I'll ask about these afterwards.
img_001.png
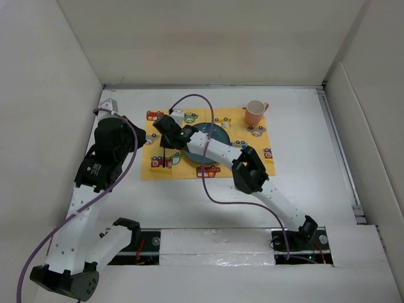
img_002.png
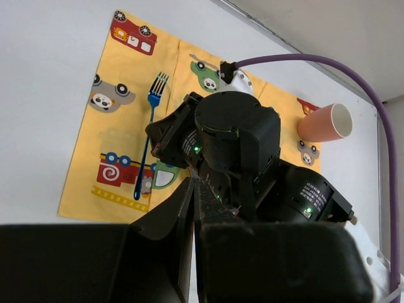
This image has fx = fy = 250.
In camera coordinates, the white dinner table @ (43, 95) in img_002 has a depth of 359 millimetres.
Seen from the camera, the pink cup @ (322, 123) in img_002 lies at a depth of 552 millimetres.
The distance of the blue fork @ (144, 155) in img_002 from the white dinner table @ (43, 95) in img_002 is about 171 millimetres.
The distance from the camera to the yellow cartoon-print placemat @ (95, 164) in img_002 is 379 millimetres.
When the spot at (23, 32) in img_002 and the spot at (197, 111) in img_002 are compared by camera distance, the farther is the spot at (23, 32) in img_002.
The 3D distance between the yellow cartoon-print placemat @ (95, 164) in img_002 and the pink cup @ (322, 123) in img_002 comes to 475 millimetres.
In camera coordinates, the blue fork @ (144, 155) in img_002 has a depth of 418 millimetres.
